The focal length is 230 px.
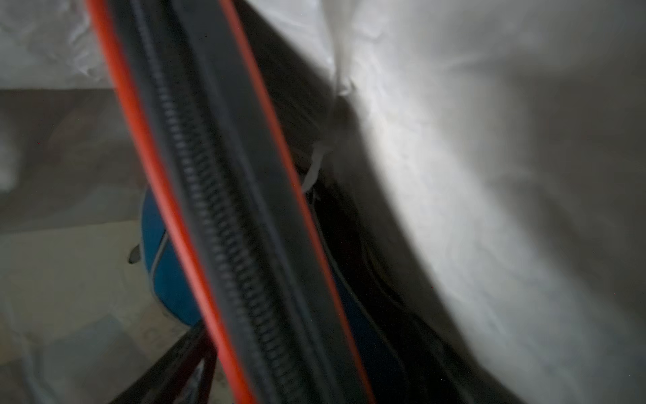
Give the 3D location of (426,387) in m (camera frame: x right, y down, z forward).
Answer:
(0.034, 0.053, 0.068)

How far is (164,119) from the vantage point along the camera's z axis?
5.1 cm

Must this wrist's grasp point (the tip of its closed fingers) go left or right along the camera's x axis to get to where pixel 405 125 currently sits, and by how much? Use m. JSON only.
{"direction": "right", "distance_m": 0.020}

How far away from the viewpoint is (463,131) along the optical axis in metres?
0.043

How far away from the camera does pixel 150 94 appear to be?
51mm

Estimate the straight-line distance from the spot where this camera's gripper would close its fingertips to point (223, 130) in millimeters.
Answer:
81

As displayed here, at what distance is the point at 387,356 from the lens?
0.114 m

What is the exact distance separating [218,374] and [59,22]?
0.349 ft

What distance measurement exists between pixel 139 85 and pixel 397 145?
61mm

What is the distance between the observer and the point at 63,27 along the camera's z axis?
64 millimetres

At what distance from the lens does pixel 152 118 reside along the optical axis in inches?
2.01

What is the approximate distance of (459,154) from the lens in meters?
0.045

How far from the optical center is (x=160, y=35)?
51 mm

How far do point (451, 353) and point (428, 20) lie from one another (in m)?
0.083

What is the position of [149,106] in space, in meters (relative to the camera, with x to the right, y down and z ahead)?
(-0.037, -0.019, 0.051)

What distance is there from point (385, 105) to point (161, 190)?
54mm

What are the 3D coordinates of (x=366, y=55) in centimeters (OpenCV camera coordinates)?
(1.2, -3.0, 5.1)

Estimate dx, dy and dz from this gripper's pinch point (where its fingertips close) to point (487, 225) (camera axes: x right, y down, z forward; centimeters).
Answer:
(3.6, -4.6, -4.8)

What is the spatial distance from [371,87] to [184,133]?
0.146 ft

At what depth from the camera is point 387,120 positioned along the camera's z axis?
54 mm

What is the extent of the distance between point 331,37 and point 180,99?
38mm
